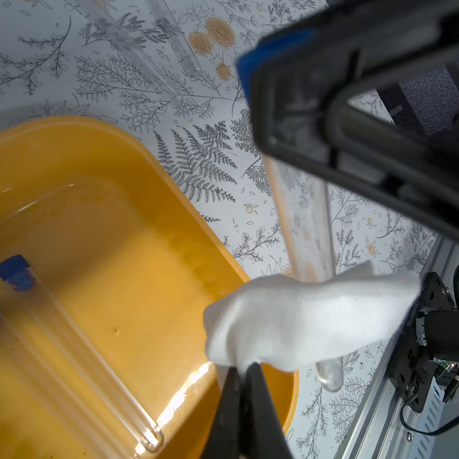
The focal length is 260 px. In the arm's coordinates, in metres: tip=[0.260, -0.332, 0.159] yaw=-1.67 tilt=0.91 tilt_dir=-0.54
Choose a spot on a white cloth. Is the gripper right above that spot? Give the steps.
White cloth: at (303, 317)
Going straight down, the gripper lands at: (159, 346)
Offset right in the picture ≈ 0.012 m
Offset up in the picture ≈ 0.018 m
Picture right, in the arm's axes = (cos(yaw), sin(yaw)) = (cos(-1.67), sin(-1.67)) = (-0.099, -0.995)
Picture up, in the arm's axes = (-sin(yaw), cos(yaw)) = (0.995, -0.099)
Move = offset right × picture right + offset up × picture up = 0.012 × (-0.099, -0.995) + 0.018 × (0.995, -0.099) = (0.017, -0.014) m
Goal = tip + move = (0.260, -0.332) + (0.017, -0.014) = (0.277, -0.346) m
Distance to move = √(0.017² + (-0.014)²) = 0.022 m
Lined up (within 0.02 m)? 0.022 ≥ 0.02, so no
